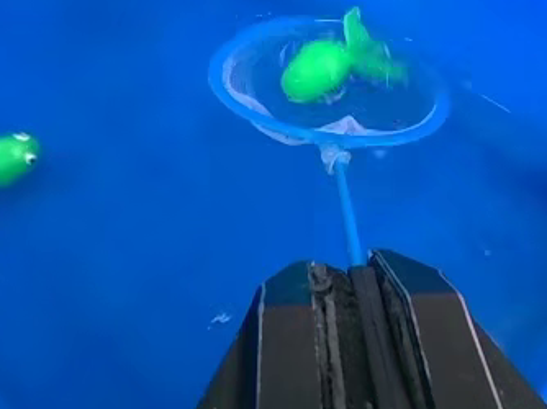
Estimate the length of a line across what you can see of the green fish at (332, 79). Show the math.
Physical size ≈ 3.2 cm
Edges: (303, 102), (381, 42)
Apparent size = sqrt((381 - 303)^2 + (102 - 42)^2) = 98 px
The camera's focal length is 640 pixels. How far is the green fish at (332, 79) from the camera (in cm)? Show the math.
Distance from the camera = focal length * physical size / apparent size = 640 * 3.2 / 98 = 20.9 cm
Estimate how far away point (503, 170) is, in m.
0.192
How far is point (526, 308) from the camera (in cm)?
17.6
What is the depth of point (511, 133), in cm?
19.2
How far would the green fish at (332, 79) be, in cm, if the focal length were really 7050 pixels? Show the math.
Distance from the camera = focal length * physical size / apparent size = 7050 * 3.2 / 98 = 230.2 cm
